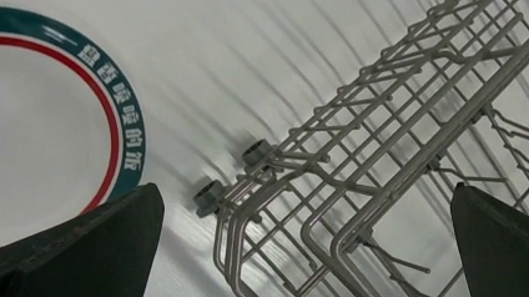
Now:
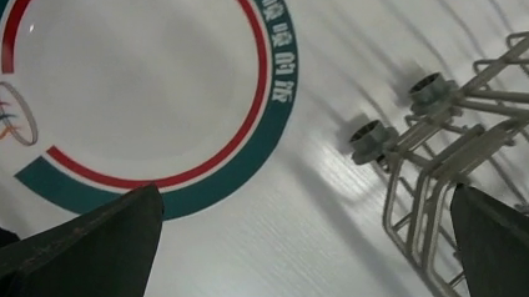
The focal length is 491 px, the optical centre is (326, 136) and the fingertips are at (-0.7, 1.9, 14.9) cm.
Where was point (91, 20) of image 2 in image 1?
out of view
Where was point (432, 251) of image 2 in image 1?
[238, 272]
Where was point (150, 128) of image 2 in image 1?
[8, 198]
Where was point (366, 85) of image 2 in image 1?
[208, 152]
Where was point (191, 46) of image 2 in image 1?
[49, 127]
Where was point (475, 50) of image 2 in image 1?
[297, 120]
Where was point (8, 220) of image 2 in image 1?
out of view
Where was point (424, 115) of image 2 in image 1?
[248, 173]
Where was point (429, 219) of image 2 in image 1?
[234, 248]
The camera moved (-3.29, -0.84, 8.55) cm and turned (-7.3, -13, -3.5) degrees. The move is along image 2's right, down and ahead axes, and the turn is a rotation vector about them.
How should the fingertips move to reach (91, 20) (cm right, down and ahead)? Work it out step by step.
Match in image 1: out of view, so can't triangulate
Depth: about 30.3 cm
Right of the camera: about -14.7 cm
Down from the camera: about -7.2 cm
Offset = (right, down, depth) - fingertips = (-14.7, -7.2, 30.3) - (-0.7, 1.9, 14.9) = (-14.0, -9.1, 15.4) cm
Is that point where the fingertips would close? no
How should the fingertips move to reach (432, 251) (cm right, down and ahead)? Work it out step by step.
Match in image 1: (238, 272)
Lens distortion: small
Without the rotation = (238, 272) rotated by (7.3, 13, 3.5) degrees = (345, 203)
Parallax in x = 345 - 432 = -87 px
Pixels from centre = 345 - 326 = 19 px
Depth = (focal length * move right - pixels from centre * move ahead) / parallax = (491 * (-3.29) - 19 * 8.55) / (-87) = (-1615.39 - 162.45) / (-87) = -1777.84 / (-87) = 20.4 cm
Right of the camera = (x - centre x) * depth / focal length = (432 - 326) * 20.4 / 491 = 4.4 cm
Down from the camera = (y - centre y) * depth / focal length = (251 - 136) * 20.4 / 491 = 4.8 cm
Offset = (right, down, depth) - fingertips = (4.4, 4.8, 20.4) - (-0.7, 1.9, 14.9) = (5.1, 2.9, 5.5) cm
Is that point where the fingertips would close? no
